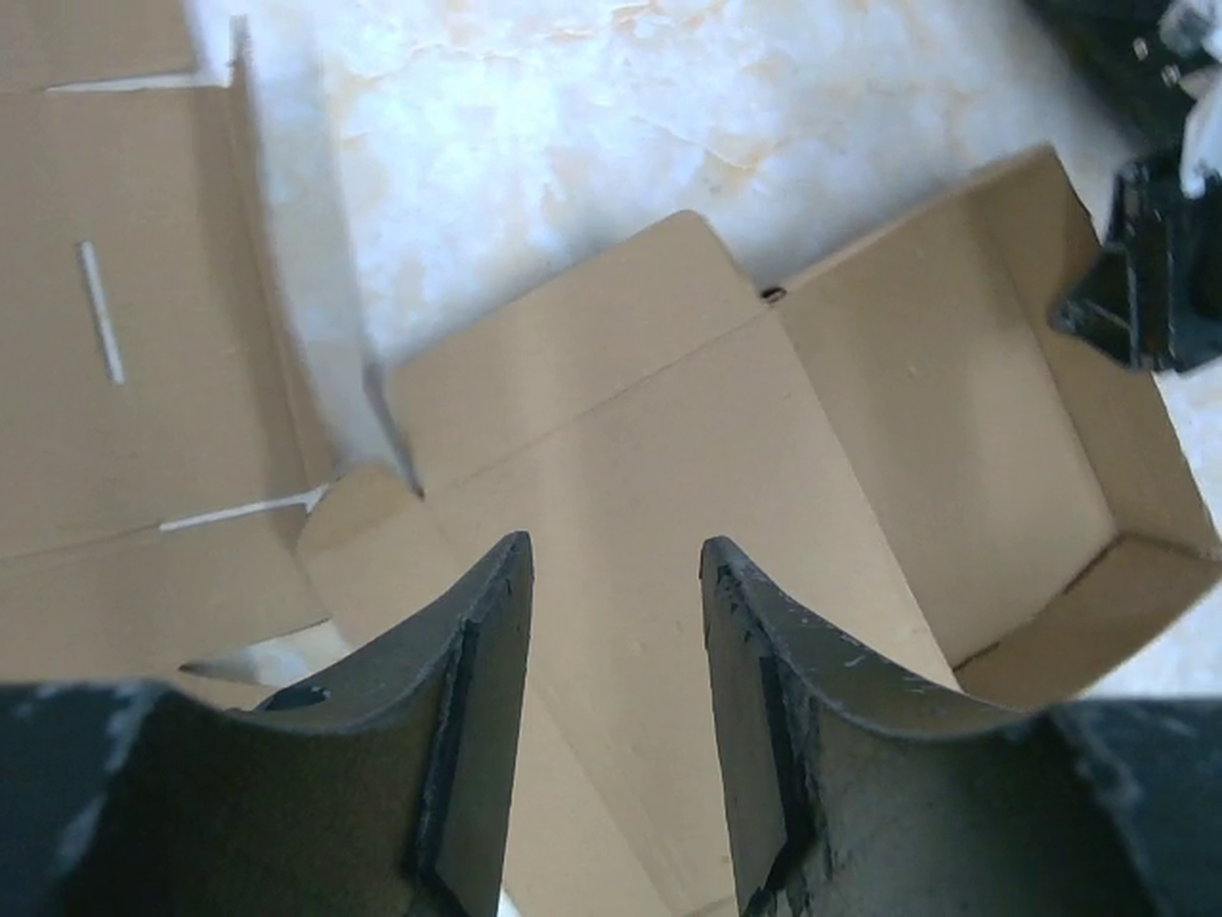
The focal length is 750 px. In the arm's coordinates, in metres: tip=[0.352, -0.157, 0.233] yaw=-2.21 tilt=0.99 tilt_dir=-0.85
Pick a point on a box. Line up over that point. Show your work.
Box: at (936, 467)
Where the gripper would land: (491, 536)
Gap right in the picture ≈ 0.256 m
Gap up in the picture ≈ 0.038 m
Picture right, in the arm's axes = (cos(yaw), sin(yaw)) = (cos(-2.21), sin(-2.21)) = (-0.597, -0.803)
Picture up, in the arm's axes = (-sin(yaw), cos(yaw)) = (0.803, -0.597)
Move = gap right × picture right + gap up × picture up = 0.256 × (-0.597, -0.803) + 0.038 × (0.803, -0.597) = (-0.122, -0.228) m
Target = tip + move = (0.352, -0.157) + (-0.122, -0.228) = (0.230, -0.385) m
Length of the move = √((-0.122)² + (-0.228)²) = 0.259 m
Lined up before the move (within 0.02 m)? 0.259 ≥ 0.02, so no
